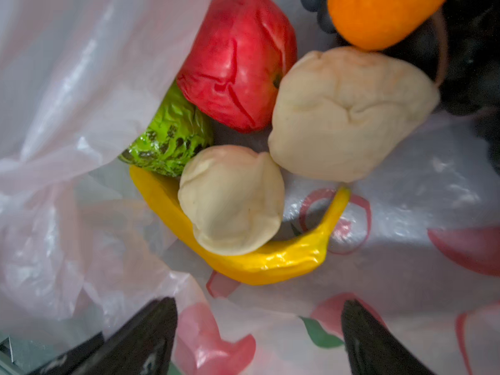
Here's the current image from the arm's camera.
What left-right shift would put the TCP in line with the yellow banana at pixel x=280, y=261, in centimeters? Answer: 1.6 centimeters to the right
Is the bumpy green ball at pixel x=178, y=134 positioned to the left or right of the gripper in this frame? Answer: left
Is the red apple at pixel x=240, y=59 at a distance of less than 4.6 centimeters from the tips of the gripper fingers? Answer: no
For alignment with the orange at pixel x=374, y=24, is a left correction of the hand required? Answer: no
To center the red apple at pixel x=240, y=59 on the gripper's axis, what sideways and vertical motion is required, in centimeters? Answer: 0.8 centimeters to the left, 9.4 centimeters up
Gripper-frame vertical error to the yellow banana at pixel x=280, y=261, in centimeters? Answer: 2.1 centimeters down
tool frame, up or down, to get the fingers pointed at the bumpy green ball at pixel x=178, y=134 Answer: up
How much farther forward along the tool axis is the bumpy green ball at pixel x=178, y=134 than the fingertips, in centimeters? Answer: roughly 7.5 centimeters
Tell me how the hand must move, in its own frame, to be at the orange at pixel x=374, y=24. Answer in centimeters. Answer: 4.7 centimeters to the right, 10.5 centimeters up, 4.1 centimeters forward
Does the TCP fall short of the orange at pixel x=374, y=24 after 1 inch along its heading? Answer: yes
